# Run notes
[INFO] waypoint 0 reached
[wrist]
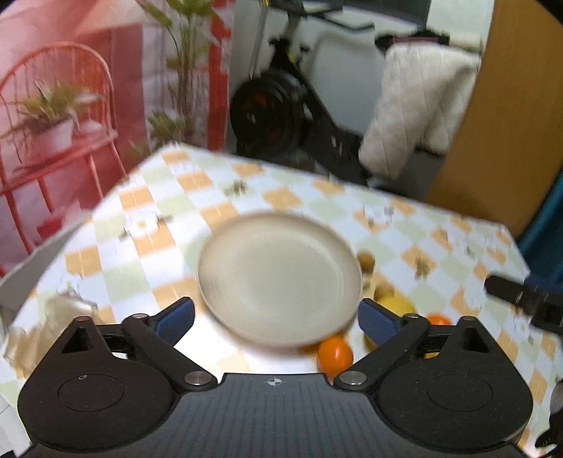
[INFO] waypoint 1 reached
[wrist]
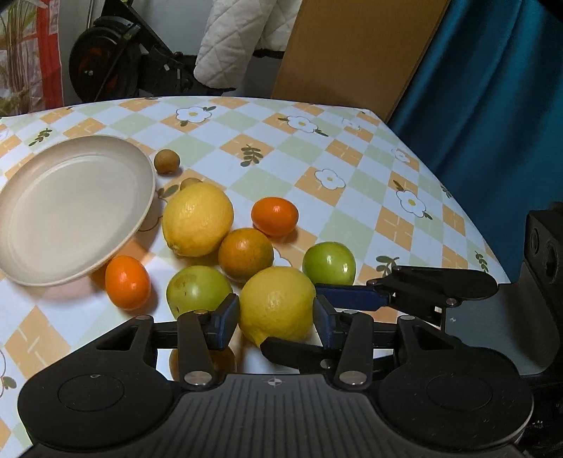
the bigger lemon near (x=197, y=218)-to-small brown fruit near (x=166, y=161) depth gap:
6.5cm
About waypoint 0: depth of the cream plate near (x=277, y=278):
31.6cm
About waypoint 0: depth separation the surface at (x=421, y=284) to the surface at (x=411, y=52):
26.3cm
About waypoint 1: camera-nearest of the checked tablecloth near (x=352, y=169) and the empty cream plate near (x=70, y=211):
The empty cream plate
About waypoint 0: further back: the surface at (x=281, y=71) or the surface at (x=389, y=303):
The surface at (x=281, y=71)
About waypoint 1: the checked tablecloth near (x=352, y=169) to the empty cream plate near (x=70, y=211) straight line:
36.2cm
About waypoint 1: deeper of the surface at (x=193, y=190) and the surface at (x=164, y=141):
The surface at (x=164, y=141)
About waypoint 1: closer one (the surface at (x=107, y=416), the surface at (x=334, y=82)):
The surface at (x=107, y=416)
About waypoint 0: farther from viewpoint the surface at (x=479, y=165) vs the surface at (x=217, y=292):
The surface at (x=479, y=165)
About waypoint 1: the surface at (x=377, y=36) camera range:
43.8cm
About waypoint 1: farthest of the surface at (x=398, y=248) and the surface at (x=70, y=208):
The surface at (x=398, y=248)
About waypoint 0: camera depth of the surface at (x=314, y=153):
120.4cm
